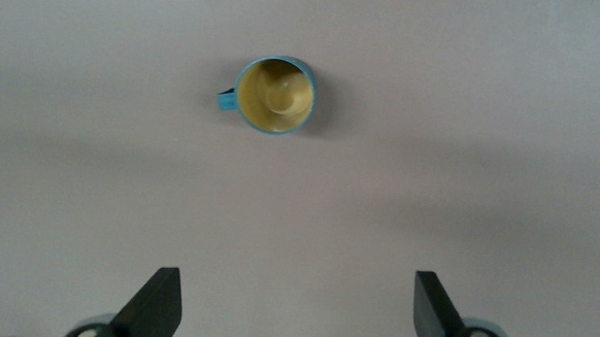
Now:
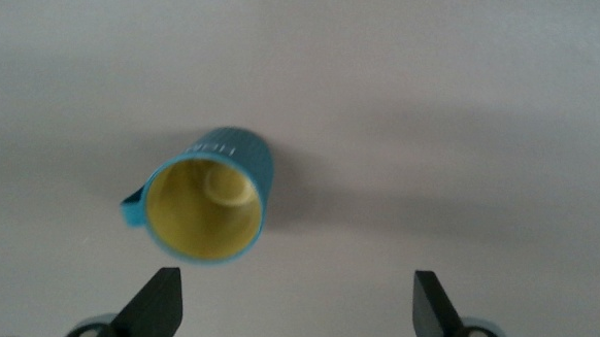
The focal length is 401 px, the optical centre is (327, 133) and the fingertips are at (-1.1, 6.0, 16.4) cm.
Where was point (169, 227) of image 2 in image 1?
[249, 112]
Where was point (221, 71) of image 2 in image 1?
[282, 15]
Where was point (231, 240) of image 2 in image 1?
[287, 124]
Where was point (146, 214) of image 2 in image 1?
[237, 99]
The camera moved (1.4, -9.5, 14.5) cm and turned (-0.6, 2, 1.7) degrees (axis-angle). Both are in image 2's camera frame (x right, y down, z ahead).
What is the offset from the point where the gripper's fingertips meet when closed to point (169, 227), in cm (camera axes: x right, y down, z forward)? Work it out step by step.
Match in image 1: (249, 112)
Lens distortion: small
With the camera's turn undone = (249, 112) rotated by (0.6, -2, -1.7) degrees = (234, 110)
Shift in y = 110 - 227 = -117 px
Pixels from centre = 110 - 133 = -23 px
Depth = (focal length * move down - pixels from centre * move ahead) / shift = (401 * (-9.5) - (-23) * 14.5) / (-117) = (-3809.5 - (-333.5)) / (-117) = -3476 / (-117) = 29.7 cm
Right of the camera = (x - centre x) * depth / focal length = (169 - 327) * 29.7 / 401 = -11.7 cm
Down from the camera = (y - centre y) * depth / focal length = (227 - 133) * 29.7 / 401 = 7.0 cm
Offset = (right, down, depth) - fingertips = (-11.7, 7.0, 29.7) - (-1.1, 6.0, 16.4) = (-10.6, 1.0, 13.3) cm
Between the fingers? no
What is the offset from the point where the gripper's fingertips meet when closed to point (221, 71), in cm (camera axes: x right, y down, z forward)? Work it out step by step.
Match in image 1: (282, 15)
Lens distortion: small
With the camera's turn undone = (282, 15) rotated by (0.6, -2, -1.7) degrees = (264, 11)
Shift in y = 11 - 71 = -60 px
Pixels from centre = 11 - 133 = -122 px
Depth = (focal length * move down - pixels from centre * move ahead) / shift = (401 * (-9.5) - (-122) * 14.5) / (-60) = (-3809.5 - (-1769)) / (-60) = -2040.5 / (-60) = 34.0 cm
Right of the camera = (x - centre x) * depth / focal length = (221 - 327) * 34.0 / 401 = -9.0 cm
Down from the camera = (y - centre y) * depth / focal length = (71 - 133) * 34.0 / 401 = -5.3 cm
Offset = (right, down, depth) - fingertips = (-9.0, -5.3, 34.0) - (-1.1, 6.0, 16.4) = (-7.9, -11.3, 17.6) cm
Between the fingers? no
